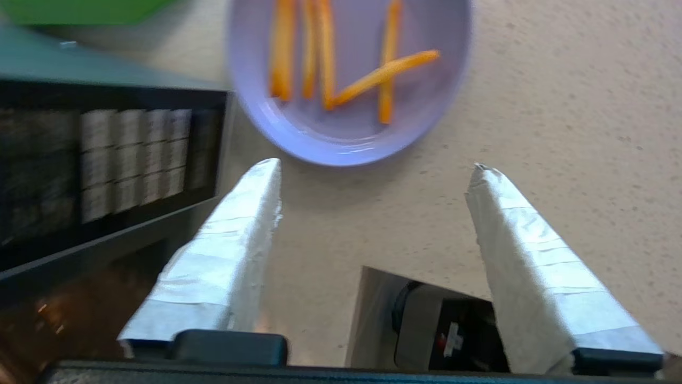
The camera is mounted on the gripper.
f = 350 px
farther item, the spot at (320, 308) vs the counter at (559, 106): spot at (320, 308)
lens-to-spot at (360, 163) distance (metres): 0.294
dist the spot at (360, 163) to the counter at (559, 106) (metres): 0.156
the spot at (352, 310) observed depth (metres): 0.342
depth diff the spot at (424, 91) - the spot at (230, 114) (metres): -0.055
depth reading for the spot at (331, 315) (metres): 0.344
